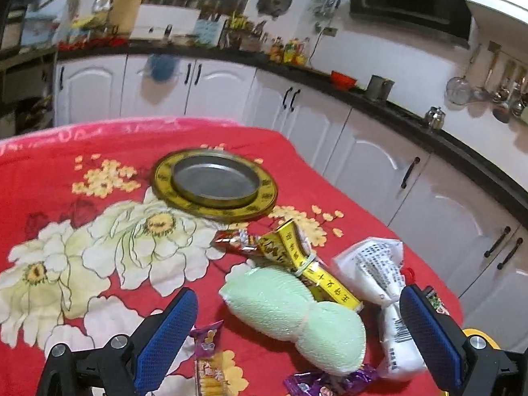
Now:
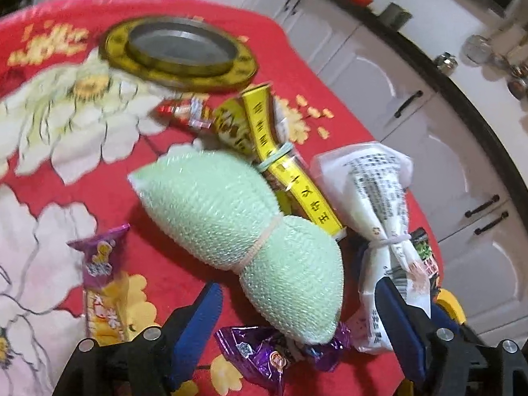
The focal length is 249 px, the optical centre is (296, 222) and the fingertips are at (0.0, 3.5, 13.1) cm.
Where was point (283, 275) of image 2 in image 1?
[321, 336]
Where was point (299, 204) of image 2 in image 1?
[327, 292]
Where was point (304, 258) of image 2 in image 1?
[335, 326]
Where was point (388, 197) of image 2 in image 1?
[384, 272]
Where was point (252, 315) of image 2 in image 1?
[305, 365]
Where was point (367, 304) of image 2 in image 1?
[386, 347]
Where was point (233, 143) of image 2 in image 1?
[275, 259]
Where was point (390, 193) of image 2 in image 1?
[385, 268]
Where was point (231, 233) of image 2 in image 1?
[287, 317]
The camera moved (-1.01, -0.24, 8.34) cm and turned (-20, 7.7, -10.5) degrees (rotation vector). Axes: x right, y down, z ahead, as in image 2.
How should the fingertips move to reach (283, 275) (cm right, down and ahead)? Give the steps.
Match in image 1: (321, 336)
Lens distortion: too large to triangulate
Estimated depth ≈ 11.2 cm
Right of the camera = (x - centre x) · depth / focal length = (283 - 296) · 11.2 / 249 = -0.6 cm
Down from the camera = (y - centre y) · depth / focal length = (275 - 222) · 11.2 / 249 = 2.4 cm
From the fingertips = (right, down, depth) - fingertips = (-0.6, 2.4, 11.2) - (0.0, 3.5, 13.1) = (-0.6, -1.1, -1.9) cm
Between the fingers? maybe
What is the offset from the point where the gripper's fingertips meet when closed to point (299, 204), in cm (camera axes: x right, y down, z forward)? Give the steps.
Match in image 1: (327, 292)
Lens distortion: too large to triangulate
Estimated depth ≈ 16.2 cm
Right of the camera = (x - centre x) · depth / focal length = (299 - 296) · 16.2 / 249 = 0.2 cm
Down from the camera = (y - centre y) · depth / focal length = (204 - 222) · 16.2 / 249 = -1.2 cm
From the fingertips = (right, down, depth) - fingertips = (0.2, -1.2, 16.2) - (0.0, 3.5, 13.1) = (0.2, -4.7, 3.1) cm
Between the fingers? no
